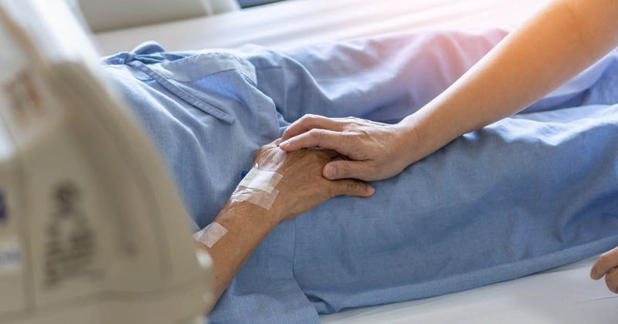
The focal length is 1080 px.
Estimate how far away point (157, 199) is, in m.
0.778
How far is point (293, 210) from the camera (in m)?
1.225
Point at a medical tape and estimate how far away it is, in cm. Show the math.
Location: (258, 187)
Endpoints: (231, 197), (283, 177)
Apparent size = √((283 - 231)² + (197 - 177)²) = 56 px
Real size ≈ 6.3 cm
Distance = focal length × real size / apparent size = 1080 × 6.3 / 56 = 121.5 cm
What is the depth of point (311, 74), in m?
1.410
